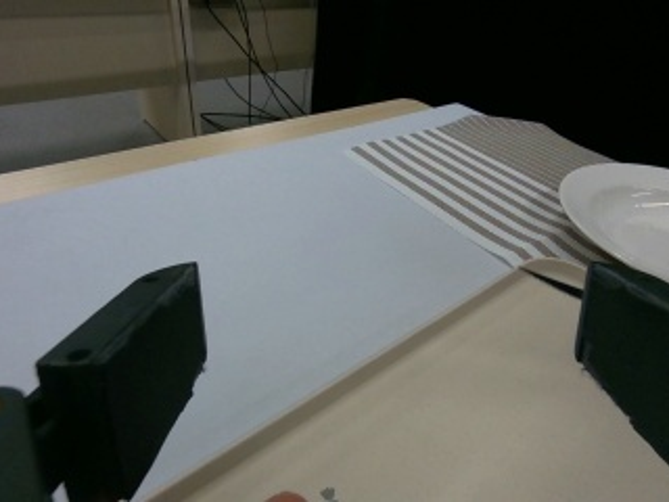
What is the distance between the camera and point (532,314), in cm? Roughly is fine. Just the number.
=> 31
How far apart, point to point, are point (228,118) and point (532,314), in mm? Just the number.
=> 2383
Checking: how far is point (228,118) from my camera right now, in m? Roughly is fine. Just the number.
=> 2.46
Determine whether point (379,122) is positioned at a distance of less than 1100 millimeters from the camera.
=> Yes
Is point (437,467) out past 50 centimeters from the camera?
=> No
